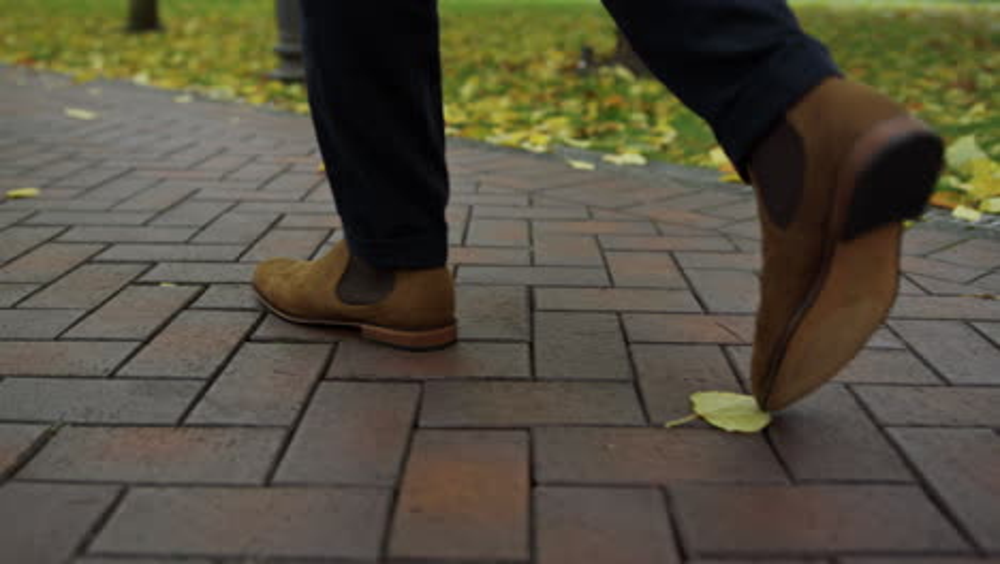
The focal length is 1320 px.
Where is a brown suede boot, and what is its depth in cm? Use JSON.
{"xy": [832, 229], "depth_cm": 95.7}
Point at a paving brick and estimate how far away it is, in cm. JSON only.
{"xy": [810, 520], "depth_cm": 94.5}
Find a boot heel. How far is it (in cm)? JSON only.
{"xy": [892, 174], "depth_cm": 91.9}
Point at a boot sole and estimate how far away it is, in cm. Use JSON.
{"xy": [855, 257], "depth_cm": 96.9}
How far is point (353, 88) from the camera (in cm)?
109.0
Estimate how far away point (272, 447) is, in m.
1.03
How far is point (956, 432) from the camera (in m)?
1.07
